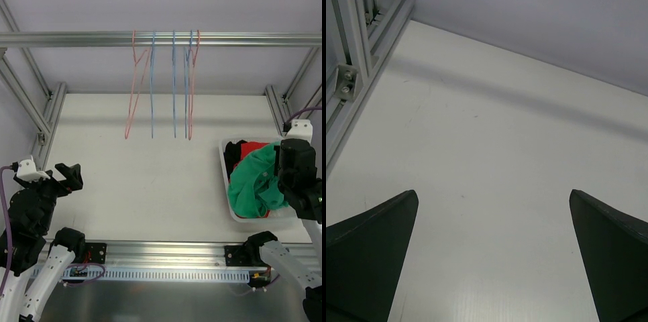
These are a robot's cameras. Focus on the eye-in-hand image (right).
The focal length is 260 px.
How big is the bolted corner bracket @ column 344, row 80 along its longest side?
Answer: Maybe 5.6 centimetres.
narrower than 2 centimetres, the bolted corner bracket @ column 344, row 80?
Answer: No
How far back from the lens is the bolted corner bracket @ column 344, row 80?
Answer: The bolted corner bracket @ column 344, row 80 sits about 43.4 centimetres away.
